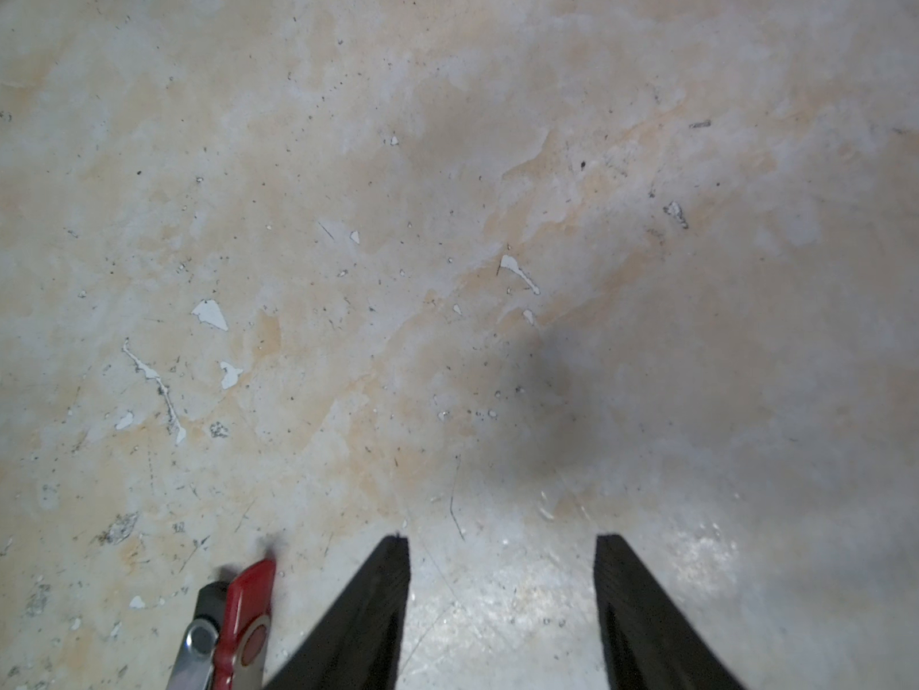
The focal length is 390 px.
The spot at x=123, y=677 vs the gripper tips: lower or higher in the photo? lower
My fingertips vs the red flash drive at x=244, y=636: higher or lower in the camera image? higher
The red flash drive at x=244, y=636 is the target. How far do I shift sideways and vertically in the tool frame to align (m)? 0.092 to the left; 0.074 down
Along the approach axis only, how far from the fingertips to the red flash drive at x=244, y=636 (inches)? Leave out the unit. 0.9
